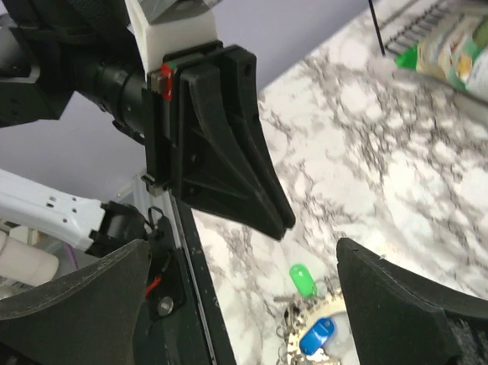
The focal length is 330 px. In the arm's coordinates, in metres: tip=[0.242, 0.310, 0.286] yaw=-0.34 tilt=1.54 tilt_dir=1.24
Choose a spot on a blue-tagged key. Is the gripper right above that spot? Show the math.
Blue-tagged key: at (322, 330)
Spot straight below the gripper: (374, 362)
Error right in the picture ≈ -0.049 m
Error up in the picture ≈ 0.039 m
Picture right, in the arm's axes = (cos(yaw), sin(yaw)) = (cos(-0.34), sin(-0.34)) = (0.943, -0.333)
Picture up, in the arm's axes = (-sin(yaw), cos(yaw)) = (0.333, 0.943)
Move = error right × picture right + error up × picture up = -0.049 × (0.943, -0.333) + 0.039 × (0.333, 0.943) = (-0.033, 0.053) m
New position = tip + move = (0.242, 0.310) + (-0.033, 0.053) = (0.209, 0.363) m
Distance to move = √((-0.033)² + 0.053²) = 0.062 m
Lined up (within 0.02 m)? 0.062 ≥ 0.02, so no
